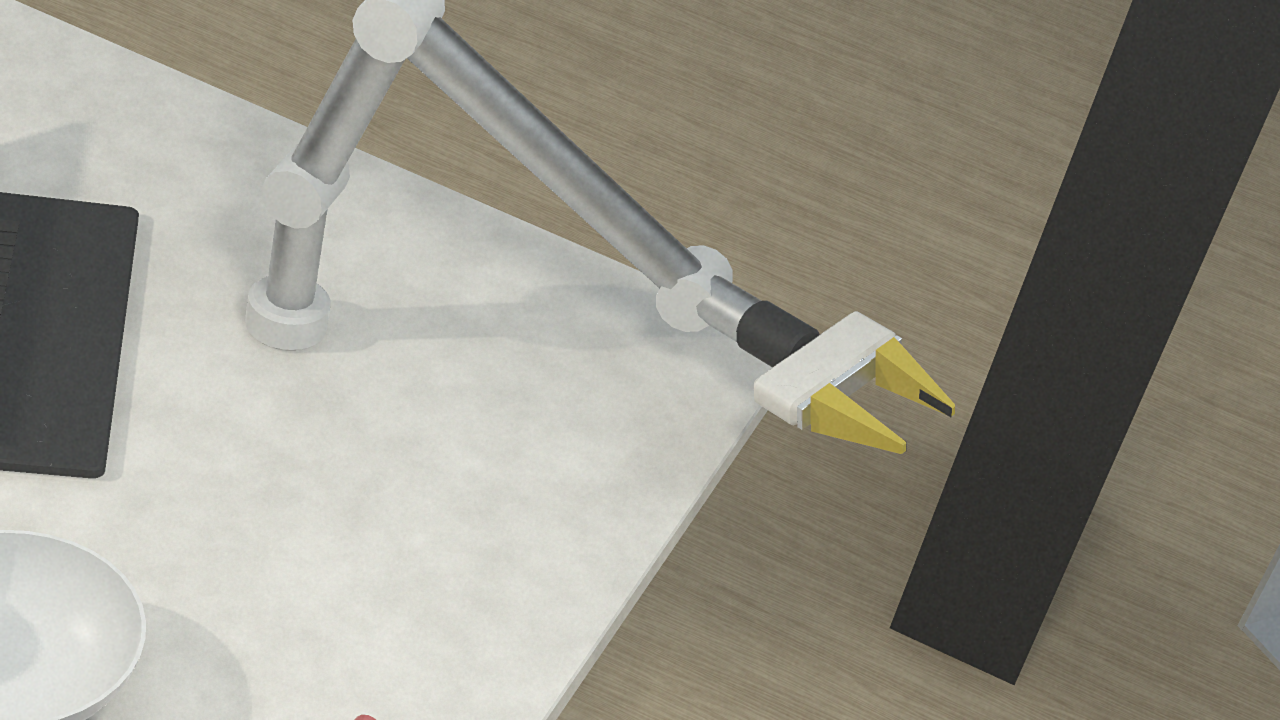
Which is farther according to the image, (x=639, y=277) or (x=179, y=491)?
(x=639, y=277)

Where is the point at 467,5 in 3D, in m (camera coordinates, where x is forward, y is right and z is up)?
(3.759, -0.287, 0.589)

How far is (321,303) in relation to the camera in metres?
1.908

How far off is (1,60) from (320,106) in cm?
52.3

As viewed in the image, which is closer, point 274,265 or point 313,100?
point 274,265

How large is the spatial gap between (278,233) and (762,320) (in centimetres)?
40.4

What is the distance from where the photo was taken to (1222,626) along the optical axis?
291.6 cm

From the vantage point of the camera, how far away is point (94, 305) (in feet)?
6.170

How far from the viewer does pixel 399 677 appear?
1.642 m

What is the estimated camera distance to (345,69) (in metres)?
1.749

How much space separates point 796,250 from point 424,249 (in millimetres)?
1402

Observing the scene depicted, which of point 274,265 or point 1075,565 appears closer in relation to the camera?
point 274,265

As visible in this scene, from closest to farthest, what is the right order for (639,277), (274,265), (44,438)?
(44,438) < (274,265) < (639,277)

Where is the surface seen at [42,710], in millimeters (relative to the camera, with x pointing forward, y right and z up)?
(1544, -408, -239)

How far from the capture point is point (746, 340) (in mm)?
1876

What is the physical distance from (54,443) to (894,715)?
124.3 cm

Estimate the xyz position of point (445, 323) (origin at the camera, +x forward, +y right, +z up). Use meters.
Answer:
(1.980, -0.170, 0.032)

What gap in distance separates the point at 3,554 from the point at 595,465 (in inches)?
19.57

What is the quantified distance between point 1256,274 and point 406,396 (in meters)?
2.092

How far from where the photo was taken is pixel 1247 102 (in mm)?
2247

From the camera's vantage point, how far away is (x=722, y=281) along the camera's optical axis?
1.914 metres

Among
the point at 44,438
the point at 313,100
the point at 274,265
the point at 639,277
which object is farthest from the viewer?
the point at 313,100

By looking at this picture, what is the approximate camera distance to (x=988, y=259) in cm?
348.2
